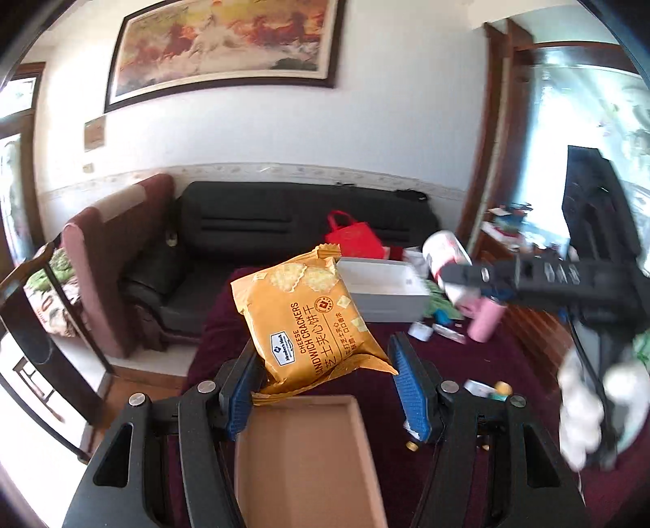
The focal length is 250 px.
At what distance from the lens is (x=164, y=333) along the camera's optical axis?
116.3cm

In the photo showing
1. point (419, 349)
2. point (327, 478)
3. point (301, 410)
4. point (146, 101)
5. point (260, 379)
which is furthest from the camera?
point (146, 101)

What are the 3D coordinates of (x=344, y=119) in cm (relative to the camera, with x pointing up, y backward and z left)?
(104.4, -144.4, -12.3)

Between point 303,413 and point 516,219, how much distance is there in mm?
1466

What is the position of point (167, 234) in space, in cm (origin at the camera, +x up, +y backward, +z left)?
(26.4, -138.0, 103.9)

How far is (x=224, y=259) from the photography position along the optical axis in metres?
1.501

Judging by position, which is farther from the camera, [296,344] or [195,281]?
[195,281]

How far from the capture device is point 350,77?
1277 millimetres

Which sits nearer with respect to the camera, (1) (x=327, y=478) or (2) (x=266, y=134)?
(1) (x=327, y=478)

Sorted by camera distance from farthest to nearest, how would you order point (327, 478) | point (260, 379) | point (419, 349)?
point (419, 349)
point (327, 478)
point (260, 379)

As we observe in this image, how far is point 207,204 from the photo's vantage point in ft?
4.732

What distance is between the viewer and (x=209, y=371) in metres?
0.435

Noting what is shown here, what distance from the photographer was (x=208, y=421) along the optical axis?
61 millimetres

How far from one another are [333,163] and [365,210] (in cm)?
40.3

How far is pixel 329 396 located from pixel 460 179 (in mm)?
1931

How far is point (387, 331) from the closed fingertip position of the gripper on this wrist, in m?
0.535

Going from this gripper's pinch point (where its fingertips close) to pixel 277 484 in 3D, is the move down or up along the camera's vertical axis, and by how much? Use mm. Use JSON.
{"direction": "down", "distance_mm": 294}

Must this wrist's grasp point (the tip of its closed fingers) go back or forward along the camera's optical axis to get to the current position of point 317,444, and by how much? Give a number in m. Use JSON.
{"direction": "forward", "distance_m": 0.226}

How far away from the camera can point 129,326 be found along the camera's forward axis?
1.110 meters

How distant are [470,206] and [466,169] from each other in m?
0.348

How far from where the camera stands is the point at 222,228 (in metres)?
1.475

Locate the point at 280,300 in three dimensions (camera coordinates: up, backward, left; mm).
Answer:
(-12, -111, 20)

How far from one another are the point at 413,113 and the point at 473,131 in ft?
1.716

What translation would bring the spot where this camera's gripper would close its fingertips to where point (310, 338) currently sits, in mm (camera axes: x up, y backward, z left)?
(8, 30, 6)

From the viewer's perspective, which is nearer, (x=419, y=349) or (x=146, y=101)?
(x=419, y=349)

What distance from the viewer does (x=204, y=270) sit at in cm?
141.6

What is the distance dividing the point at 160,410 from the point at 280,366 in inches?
2.05
